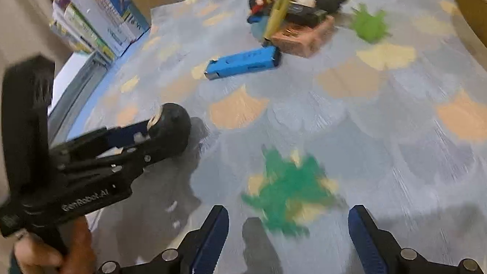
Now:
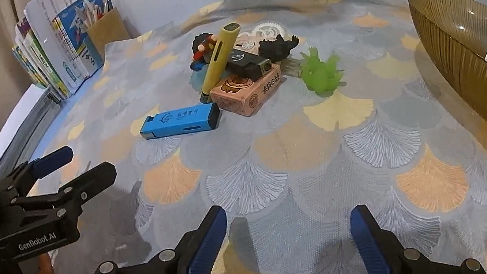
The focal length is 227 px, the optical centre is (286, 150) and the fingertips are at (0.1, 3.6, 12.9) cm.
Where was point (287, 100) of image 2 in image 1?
[341, 46]
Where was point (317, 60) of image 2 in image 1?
[366, 14]
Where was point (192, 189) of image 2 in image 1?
[260, 114]
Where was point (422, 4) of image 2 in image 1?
out of view
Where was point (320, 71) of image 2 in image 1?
[369, 23]
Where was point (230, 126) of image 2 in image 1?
[292, 65]
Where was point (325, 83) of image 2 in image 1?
[374, 33]
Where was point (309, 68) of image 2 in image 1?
[360, 20]
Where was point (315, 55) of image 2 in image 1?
[364, 10]
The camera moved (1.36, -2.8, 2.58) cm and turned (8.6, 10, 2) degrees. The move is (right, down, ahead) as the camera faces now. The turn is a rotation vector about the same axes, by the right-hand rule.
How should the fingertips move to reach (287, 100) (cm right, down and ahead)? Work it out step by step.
Same point in image 1: (341, 46)
Lens distortion: too large to triangulate
Estimated depth: about 19.0 cm
Right of the camera = (x - centre x) * depth / focal length = (287 - 286) * 19.0 / 227 = 0.1 cm
Down from the camera = (y - centre y) * depth / focal length = (100 - 150) * 19.0 / 227 = -4.2 cm
From the fingertips = (right, down, depth) - fingertips = (0.1, -4.2, 19.0) - (0.1, 3.6, 12.9) = (0.0, -7.8, 6.1) cm
Between the fingers? no
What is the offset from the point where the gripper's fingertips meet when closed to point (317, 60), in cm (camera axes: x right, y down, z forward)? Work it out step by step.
Same point in image 1: (366, 14)
Lens distortion: too large to triangulate
Estimated depth: about 19.1 cm
Right of the camera: about 2.7 cm
Down from the camera: about -8.1 cm
From the fingertips = (right, down, depth) - fingertips = (2.7, -8.1, 19.1) - (0.1, 3.6, 12.9) = (2.6, -11.7, 6.2) cm
Between the fingers? no
